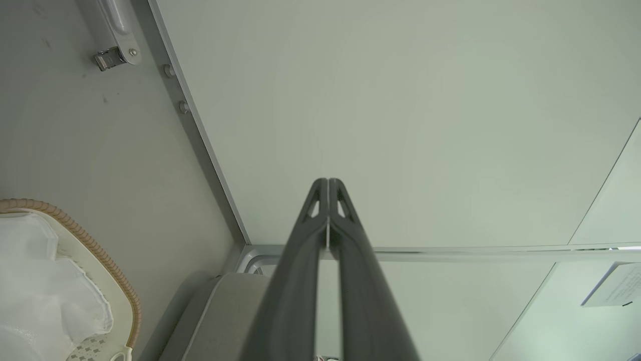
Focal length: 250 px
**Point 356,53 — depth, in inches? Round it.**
Approximately 21 inches.

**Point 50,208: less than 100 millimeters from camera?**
no

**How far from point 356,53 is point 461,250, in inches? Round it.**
Straight line: 29 inches.

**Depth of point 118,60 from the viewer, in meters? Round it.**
Looks like 0.46 meters.

